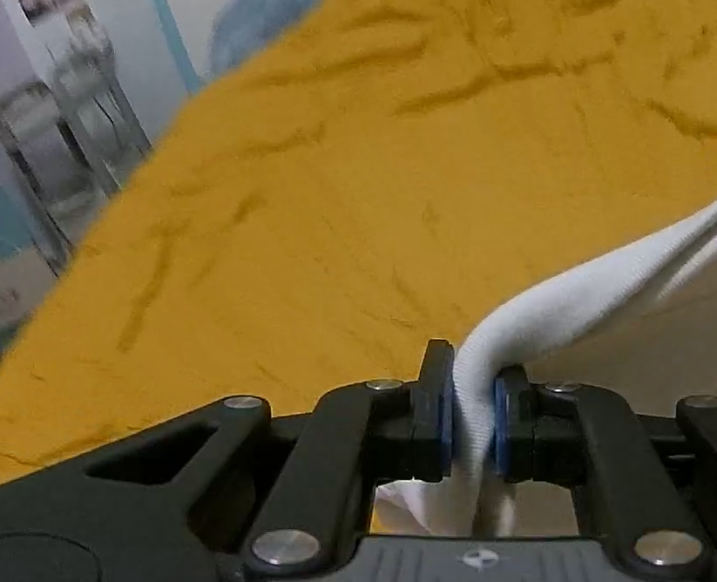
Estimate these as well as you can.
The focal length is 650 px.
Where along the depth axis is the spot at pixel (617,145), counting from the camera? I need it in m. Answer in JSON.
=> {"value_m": 0.523}
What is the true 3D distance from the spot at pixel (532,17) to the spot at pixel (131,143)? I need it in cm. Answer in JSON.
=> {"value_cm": 126.4}
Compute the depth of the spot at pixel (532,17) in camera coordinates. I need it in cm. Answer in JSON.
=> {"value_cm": 97.8}
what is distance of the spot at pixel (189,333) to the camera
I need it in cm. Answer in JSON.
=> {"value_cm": 56.5}
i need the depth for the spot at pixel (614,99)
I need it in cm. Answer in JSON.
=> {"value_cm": 60.4}
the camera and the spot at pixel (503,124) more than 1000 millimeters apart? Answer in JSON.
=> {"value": false}
